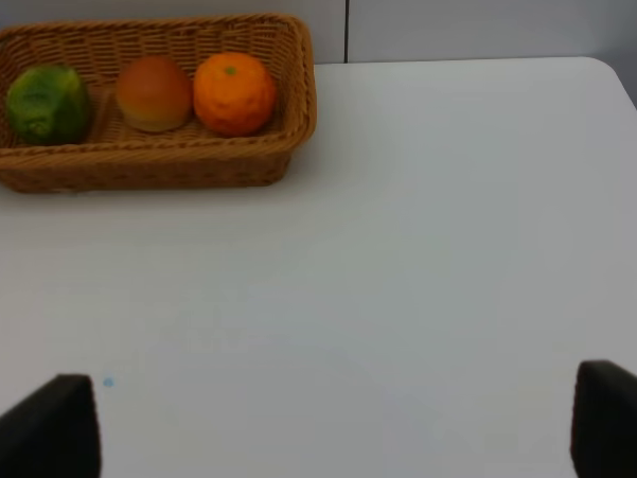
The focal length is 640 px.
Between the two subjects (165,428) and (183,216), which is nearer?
(165,428)

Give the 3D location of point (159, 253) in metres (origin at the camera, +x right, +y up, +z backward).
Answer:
(-0.126, -0.012, -0.507)

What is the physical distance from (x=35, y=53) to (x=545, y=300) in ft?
1.680

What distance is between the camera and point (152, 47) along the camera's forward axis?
0.622 meters

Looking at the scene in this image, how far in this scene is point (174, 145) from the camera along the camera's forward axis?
1.621 ft

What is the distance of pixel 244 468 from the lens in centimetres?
38.7

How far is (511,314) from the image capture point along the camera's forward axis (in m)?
0.462

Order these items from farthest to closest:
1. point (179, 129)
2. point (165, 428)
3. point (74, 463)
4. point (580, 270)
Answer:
point (179, 129) → point (580, 270) → point (165, 428) → point (74, 463)

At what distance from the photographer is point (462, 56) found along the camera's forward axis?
2.263 feet

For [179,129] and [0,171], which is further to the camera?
[179,129]

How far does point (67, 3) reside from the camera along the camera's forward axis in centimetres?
61.9

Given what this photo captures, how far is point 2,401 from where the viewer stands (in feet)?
1.382

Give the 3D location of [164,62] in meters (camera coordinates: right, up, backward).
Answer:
(-0.137, 0.158, -0.571)

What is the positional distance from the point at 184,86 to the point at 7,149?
0.160 m

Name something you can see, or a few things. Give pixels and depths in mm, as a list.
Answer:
- tan basket (145, 154): 487 mm

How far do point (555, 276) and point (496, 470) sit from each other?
165 millimetres

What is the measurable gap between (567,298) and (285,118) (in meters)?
0.280

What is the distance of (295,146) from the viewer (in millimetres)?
498
